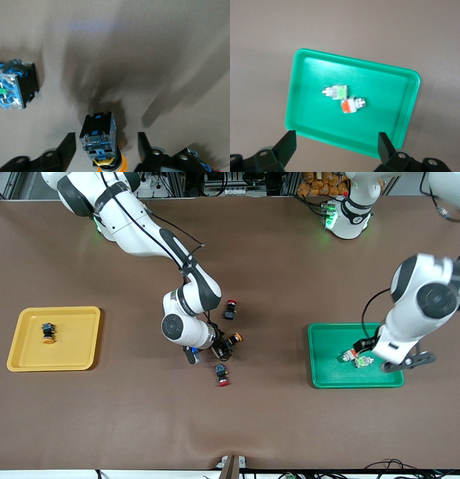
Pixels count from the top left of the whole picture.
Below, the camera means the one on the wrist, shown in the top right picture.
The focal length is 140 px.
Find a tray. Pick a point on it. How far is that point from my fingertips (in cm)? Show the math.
Where the fingertips would meet: pixel (337, 139), depth ~ 16.4 cm
Tray: pixel (380, 77), depth ~ 37.1 cm
Ahead = object depth - fingertip depth = 37.1 - 16.4 = 20.7 cm
Right of the fingertips ~ 10.2 cm
Down from the fingertips ~ -9.1 cm
Distance = sqrt(ahead**2 + right**2 + down**2) = sqrt(20.7**2 + 10.2**2 + (-9.1)**2) = 24.8 cm
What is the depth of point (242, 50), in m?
0.428
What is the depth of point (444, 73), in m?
0.347
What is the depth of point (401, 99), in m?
0.370
